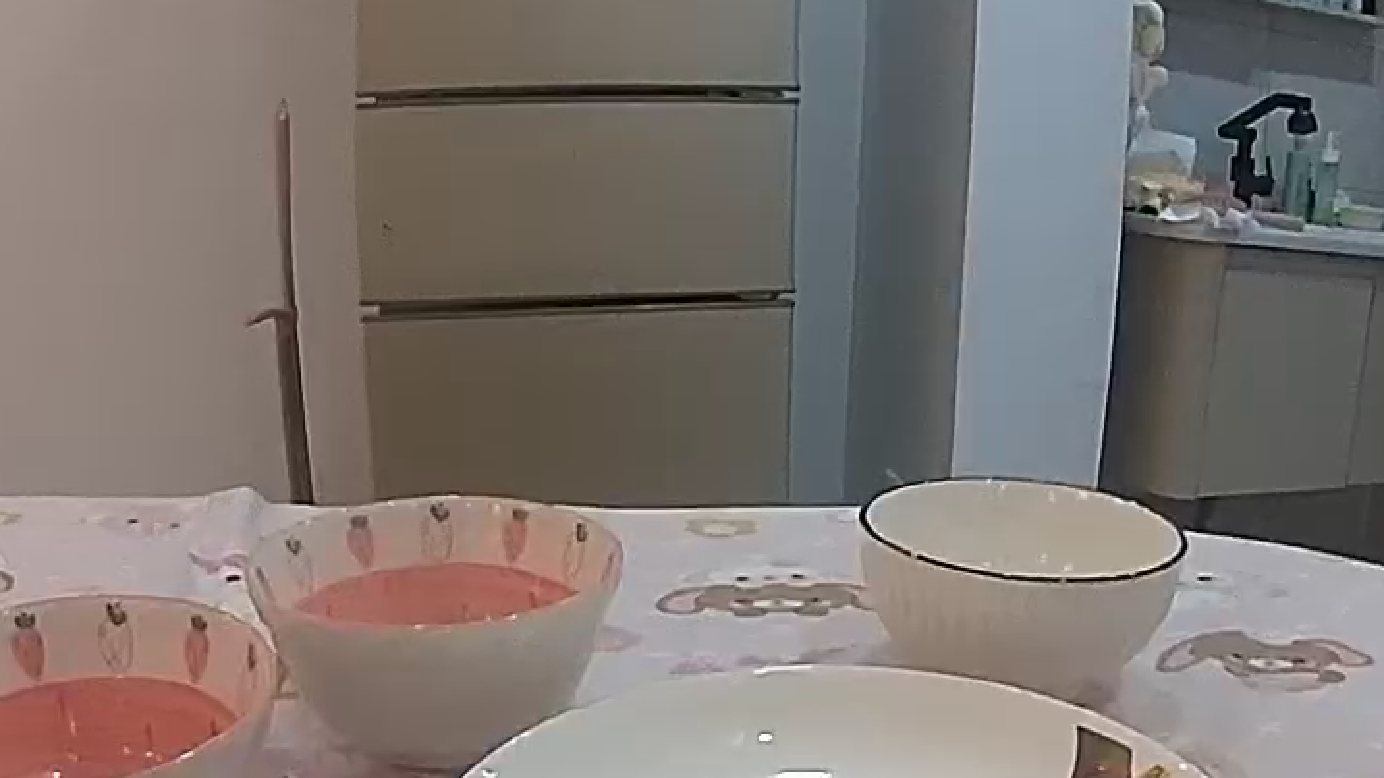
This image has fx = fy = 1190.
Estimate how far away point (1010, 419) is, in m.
1.629
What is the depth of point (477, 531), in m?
0.420
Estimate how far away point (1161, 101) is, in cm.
201.1
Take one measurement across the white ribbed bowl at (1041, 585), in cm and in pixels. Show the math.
Physical span ≈ 10.4 cm
Opposite edges: (863, 548), (1165, 612)
Apparent span = √((1165 - 863)² + (612 - 548)²) = 309 px
